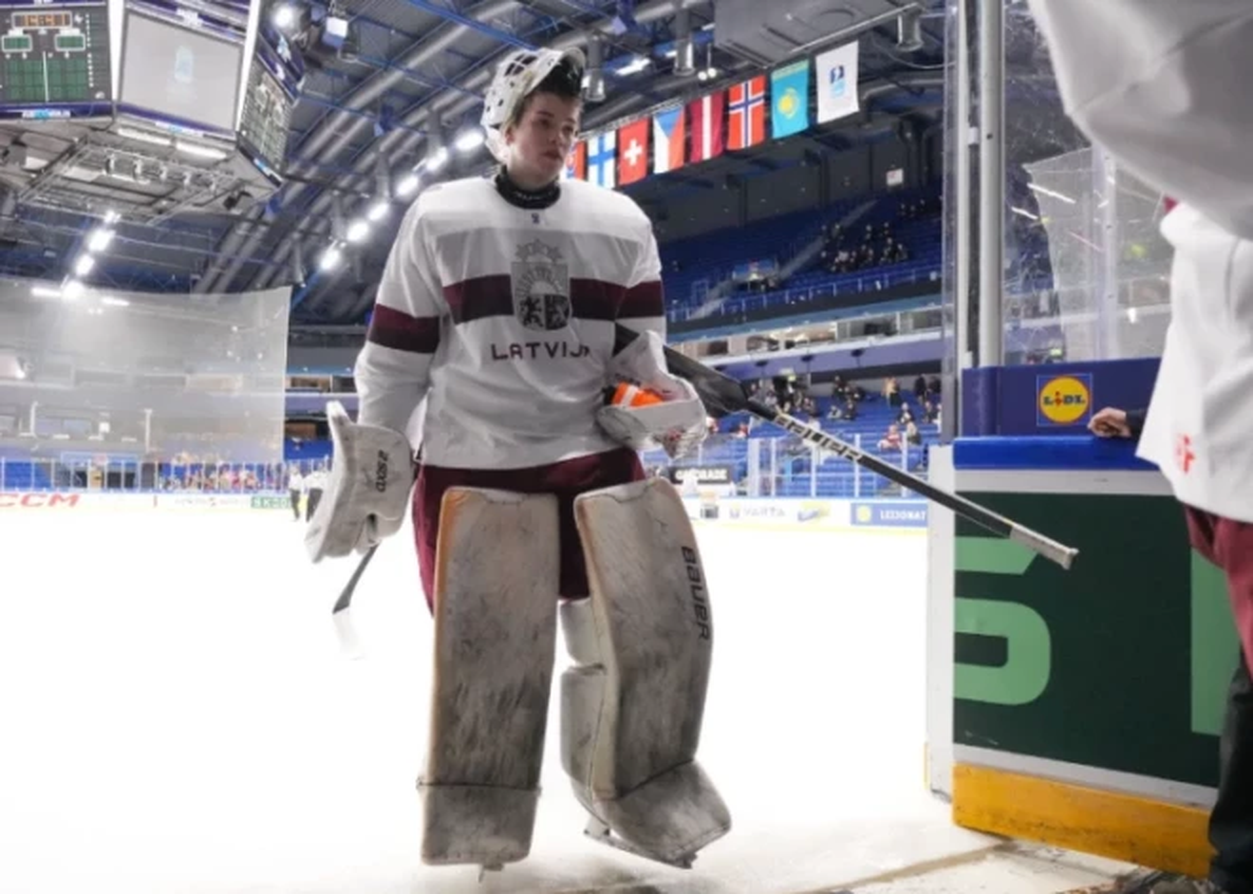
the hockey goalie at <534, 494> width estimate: 3 ft
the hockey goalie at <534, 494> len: 6 ft
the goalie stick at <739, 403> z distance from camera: 11 ft
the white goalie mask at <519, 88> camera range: 11 ft
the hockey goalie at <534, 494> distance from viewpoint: 10 ft
